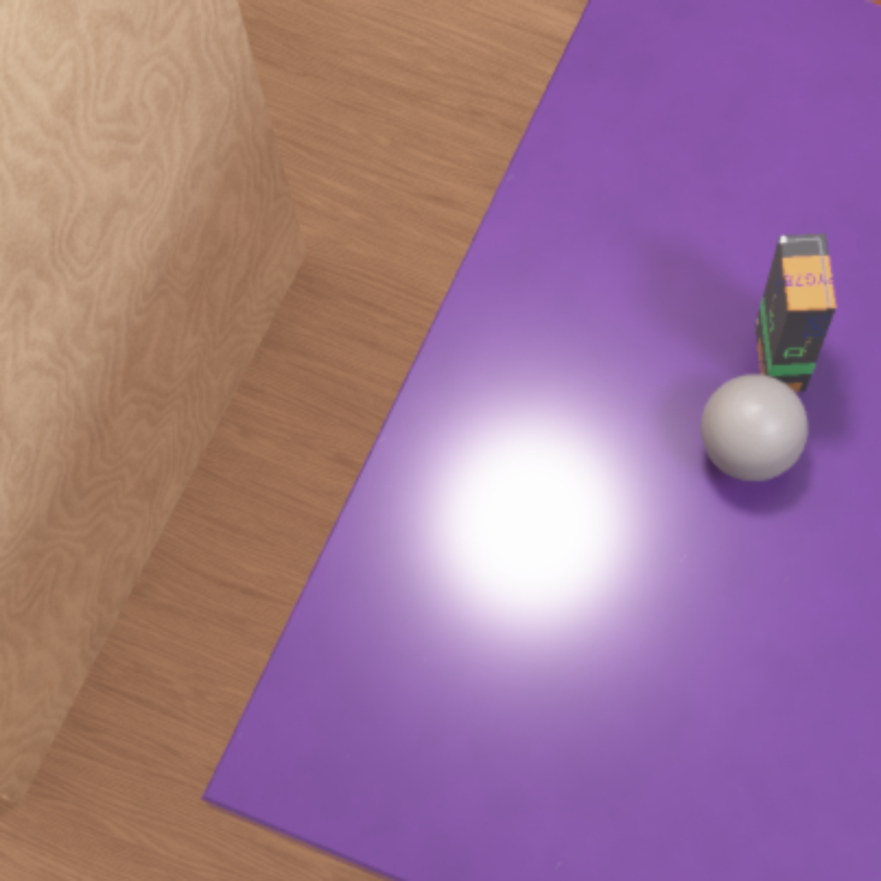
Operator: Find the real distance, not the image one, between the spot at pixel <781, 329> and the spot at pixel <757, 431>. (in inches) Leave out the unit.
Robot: 2
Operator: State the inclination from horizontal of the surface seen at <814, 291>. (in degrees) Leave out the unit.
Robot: 0
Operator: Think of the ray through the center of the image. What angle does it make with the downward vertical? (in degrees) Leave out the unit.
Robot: 22
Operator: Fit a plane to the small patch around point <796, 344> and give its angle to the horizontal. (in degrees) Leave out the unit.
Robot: 90
